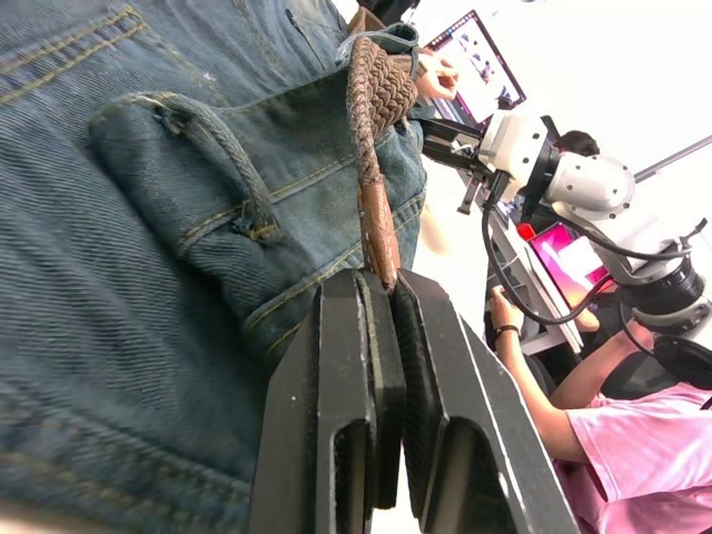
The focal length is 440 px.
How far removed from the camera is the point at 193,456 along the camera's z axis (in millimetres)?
96

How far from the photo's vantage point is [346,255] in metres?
0.185

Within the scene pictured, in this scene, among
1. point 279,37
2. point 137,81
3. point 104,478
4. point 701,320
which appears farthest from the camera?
point 701,320

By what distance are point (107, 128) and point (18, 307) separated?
0.056 m

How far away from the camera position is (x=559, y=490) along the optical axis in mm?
53

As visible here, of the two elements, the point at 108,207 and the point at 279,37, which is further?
the point at 279,37

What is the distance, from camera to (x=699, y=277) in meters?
0.362

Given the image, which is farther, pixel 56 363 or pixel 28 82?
pixel 28 82

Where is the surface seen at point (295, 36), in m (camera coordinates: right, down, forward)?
(-0.041, -0.164, 0.307)

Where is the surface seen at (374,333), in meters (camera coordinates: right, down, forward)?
(0.003, 0.011, 0.070)

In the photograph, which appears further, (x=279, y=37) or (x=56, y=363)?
(x=279, y=37)

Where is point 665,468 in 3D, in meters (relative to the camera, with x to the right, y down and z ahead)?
(0.527, 0.339, 0.723)

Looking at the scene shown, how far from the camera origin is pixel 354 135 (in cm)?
11.3

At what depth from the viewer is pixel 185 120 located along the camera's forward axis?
5.03 inches

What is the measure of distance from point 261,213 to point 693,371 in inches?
15.86

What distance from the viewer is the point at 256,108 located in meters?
0.190

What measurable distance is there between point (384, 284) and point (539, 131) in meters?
0.329

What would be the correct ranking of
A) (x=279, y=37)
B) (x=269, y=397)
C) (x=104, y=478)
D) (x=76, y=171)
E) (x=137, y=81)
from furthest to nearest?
(x=279, y=37) → (x=137, y=81) → (x=76, y=171) → (x=104, y=478) → (x=269, y=397)

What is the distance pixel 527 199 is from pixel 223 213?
1.055 feet

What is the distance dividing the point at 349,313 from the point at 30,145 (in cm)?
9.3

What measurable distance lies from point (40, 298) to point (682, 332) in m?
0.450

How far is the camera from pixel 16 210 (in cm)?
9.5

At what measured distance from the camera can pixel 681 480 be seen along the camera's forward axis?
28.33 inches
